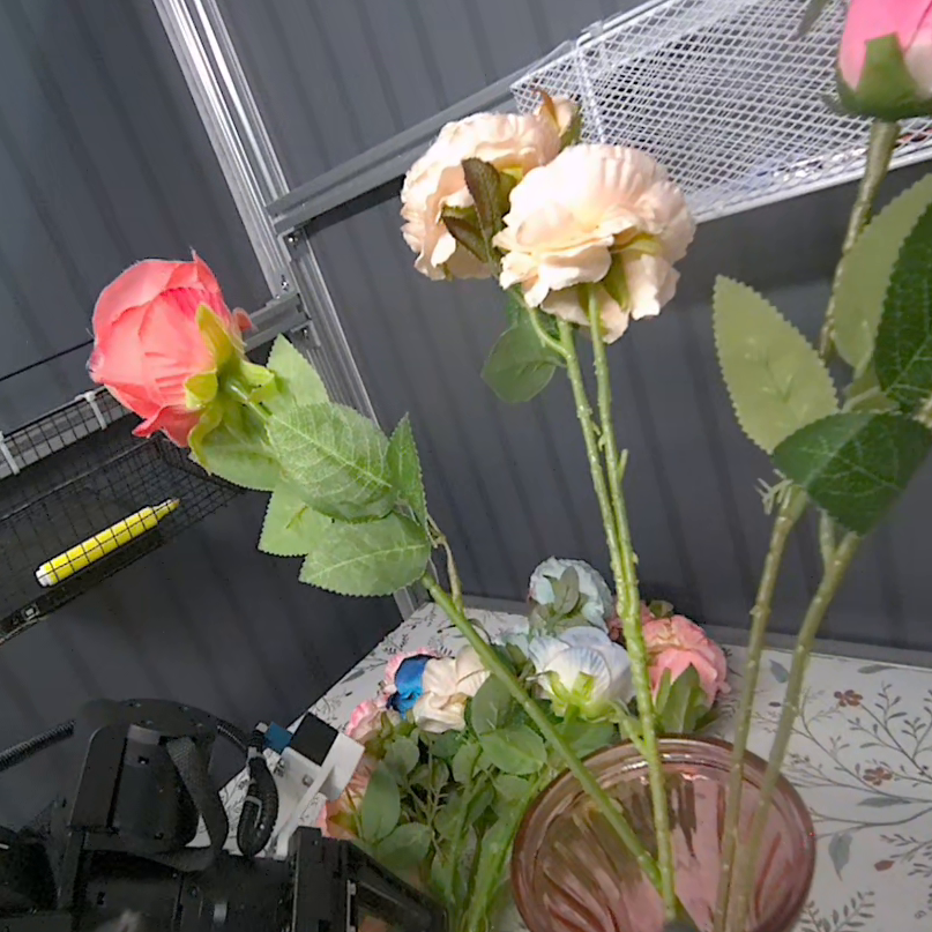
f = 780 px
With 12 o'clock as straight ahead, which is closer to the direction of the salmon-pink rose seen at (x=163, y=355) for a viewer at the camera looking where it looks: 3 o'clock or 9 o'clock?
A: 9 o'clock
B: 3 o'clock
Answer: A
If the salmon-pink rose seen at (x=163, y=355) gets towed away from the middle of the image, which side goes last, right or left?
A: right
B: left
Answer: A
